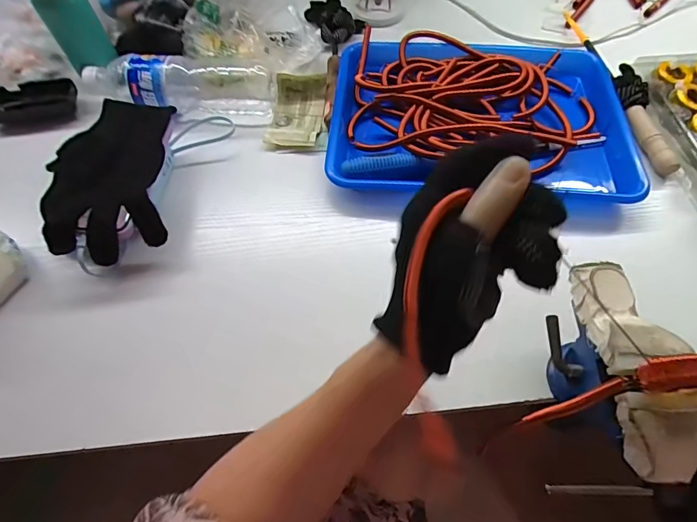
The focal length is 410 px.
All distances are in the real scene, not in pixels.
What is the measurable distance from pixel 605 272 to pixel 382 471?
31.1cm

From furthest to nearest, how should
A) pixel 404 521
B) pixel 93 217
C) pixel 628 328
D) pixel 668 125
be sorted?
pixel 668 125
pixel 404 521
pixel 93 217
pixel 628 328

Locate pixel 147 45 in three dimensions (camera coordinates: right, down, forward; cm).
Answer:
(-27.9, -29.9, 57.2)

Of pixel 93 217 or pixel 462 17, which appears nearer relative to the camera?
pixel 93 217

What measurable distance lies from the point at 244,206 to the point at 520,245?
392 mm

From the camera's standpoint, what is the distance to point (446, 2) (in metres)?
0.635

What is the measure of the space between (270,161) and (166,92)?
0.144 m

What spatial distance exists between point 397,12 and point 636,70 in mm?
337

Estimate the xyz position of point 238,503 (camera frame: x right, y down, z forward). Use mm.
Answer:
(-68, 150, 254)

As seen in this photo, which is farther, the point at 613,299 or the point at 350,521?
the point at 350,521

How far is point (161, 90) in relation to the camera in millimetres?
499

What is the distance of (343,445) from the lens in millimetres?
252

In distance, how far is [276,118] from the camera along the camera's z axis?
0.528 m

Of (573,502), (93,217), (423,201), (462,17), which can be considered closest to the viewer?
(423,201)

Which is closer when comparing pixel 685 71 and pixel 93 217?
pixel 93 217

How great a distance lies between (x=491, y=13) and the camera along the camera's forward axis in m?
0.634

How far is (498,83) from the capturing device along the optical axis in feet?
1.701

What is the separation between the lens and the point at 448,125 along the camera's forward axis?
0.482 meters

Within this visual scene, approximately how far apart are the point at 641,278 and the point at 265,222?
1.516 feet

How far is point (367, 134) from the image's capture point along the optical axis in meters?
0.498

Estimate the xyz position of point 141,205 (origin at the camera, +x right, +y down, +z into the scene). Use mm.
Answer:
(-194, -52, 388)

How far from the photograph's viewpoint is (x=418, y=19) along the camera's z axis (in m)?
0.623

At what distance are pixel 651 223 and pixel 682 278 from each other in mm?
63
